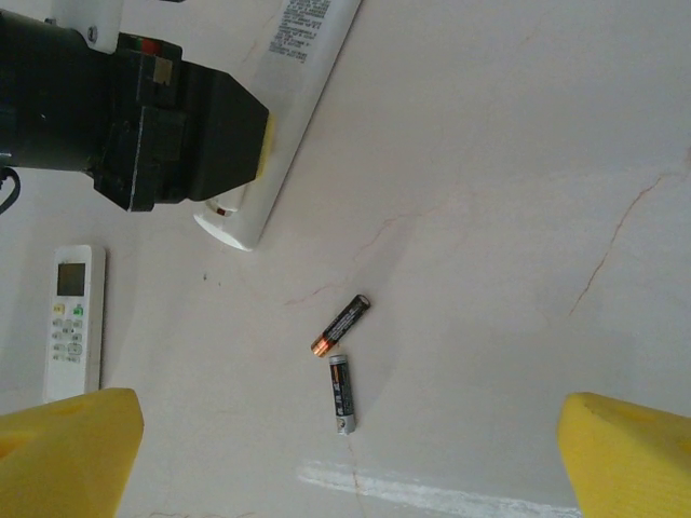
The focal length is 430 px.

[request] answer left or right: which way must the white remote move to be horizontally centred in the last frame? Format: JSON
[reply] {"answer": "right"}
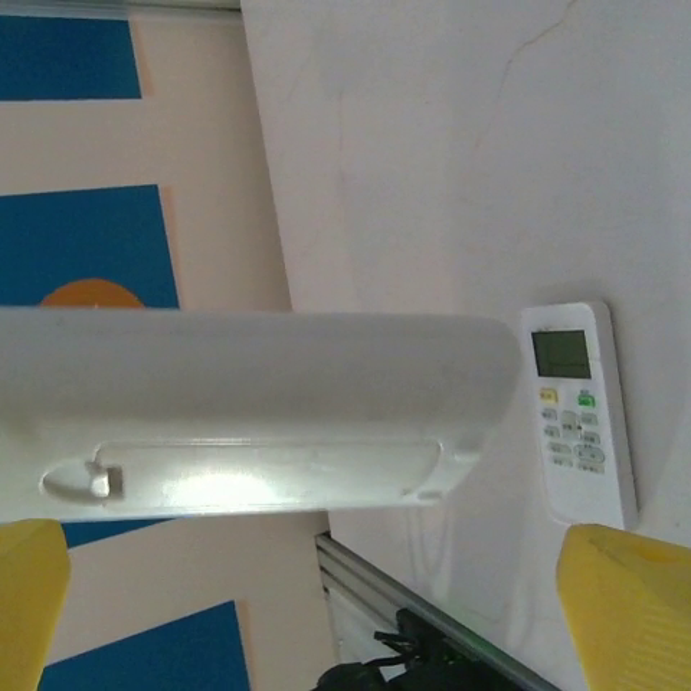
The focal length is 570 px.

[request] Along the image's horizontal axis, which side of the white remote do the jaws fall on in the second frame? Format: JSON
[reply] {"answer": "left"}
